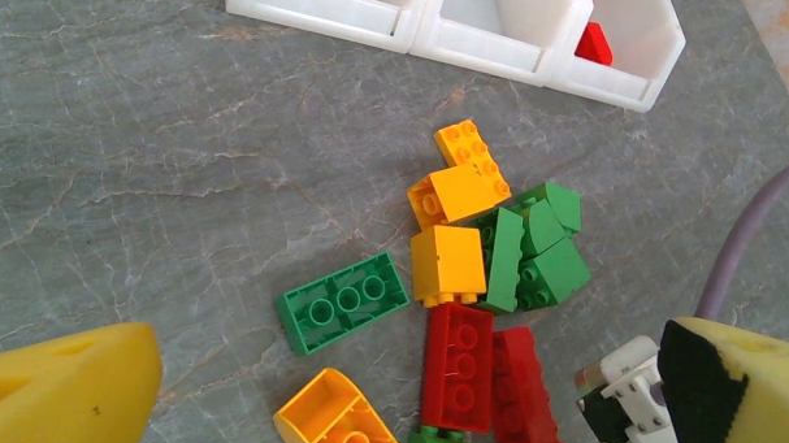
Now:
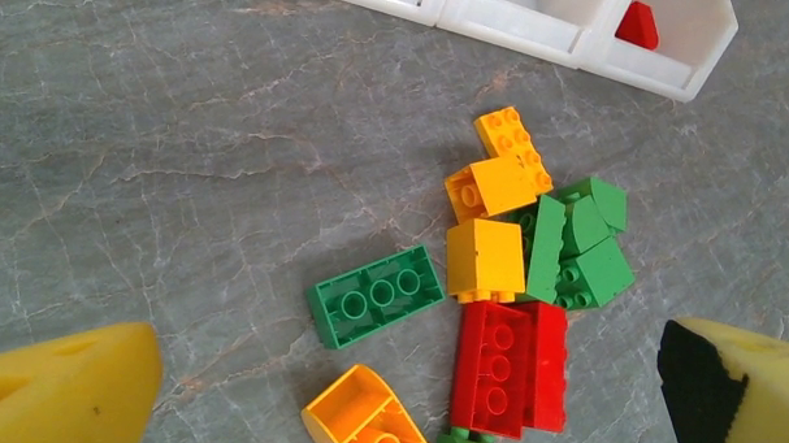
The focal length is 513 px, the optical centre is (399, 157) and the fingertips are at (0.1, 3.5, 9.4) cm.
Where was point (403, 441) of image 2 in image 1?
[372, 438]
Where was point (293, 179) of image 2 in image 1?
[260, 195]
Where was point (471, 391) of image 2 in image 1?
[438, 390]
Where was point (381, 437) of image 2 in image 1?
[350, 435]
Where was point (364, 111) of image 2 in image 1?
[327, 127]
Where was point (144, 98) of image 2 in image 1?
[112, 122]
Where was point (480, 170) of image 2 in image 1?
[439, 179]
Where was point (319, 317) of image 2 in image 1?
[288, 326]
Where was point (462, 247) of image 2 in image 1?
[424, 253]
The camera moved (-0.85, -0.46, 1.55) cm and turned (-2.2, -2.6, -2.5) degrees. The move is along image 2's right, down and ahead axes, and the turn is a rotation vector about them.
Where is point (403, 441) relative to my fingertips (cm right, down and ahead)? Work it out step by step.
Match in image 1: (372, 438)
Lens distortion: small
Without the rotation = (372, 438) rotated by (2.2, 2.6, 2.5) degrees = (384, 412)
Disparity in y = 412 - 441 = -29 px
Pixels from centre = 412 - 157 = 255 px
Depth = (focal length * move down - pixels from centre * move ahead) / disparity = (513 * (-0.46) - 255 * 1.55) / (-29) = (-235.98 - 395.25) / (-29) = -631.23 / (-29) = 21.8 cm
Right of the camera = (x - centre x) * depth / focal length = (403 - 399) * 21.8 / 513 = 0.2 cm
Down from the camera = (y - centre y) * depth / focal length = (441 - 157) * 21.8 / 513 = 12.1 cm
From the fingertips = (right, down, depth) - fingertips = (0.2, 12.1, 21.8) - (0.1, 3.5, 9.4) = (0.1, 8.6, 12.4) cm
If I closed now, would that point be between the fingertips? no
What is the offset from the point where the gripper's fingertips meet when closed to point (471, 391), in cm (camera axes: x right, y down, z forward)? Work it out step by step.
Match in image 1: (438, 390)
Lens distortion: small
Without the rotation = (438, 390) rotated by (2.2, 2.6, 2.5) degrees = (451, 369)
Disparity in y = 369 - 391 = -22 px
Pixels from centre = 369 - 157 = 212 px
Depth = (focal length * move down - pixels from centre * move ahead) / disparity = (513 * (-0.46) - 212 * 1.55) / (-22) = (-235.98 - 328.6) / (-22) = -564.58 / (-22) = 25.7 cm
Right of the camera = (x - centre x) * depth / focal length = (471 - 399) * 25.7 / 513 = 3.6 cm
Down from the camera = (y - centre y) * depth / focal length = (391 - 157) * 25.7 / 513 = 11.7 cm
From the fingertips = (right, down, depth) - fingertips = (3.6, 11.7, 25.7) - (0.1, 3.5, 9.4) = (3.5, 8.2, 16.3) cm
If I closed now, would that point be between the fingertips? no
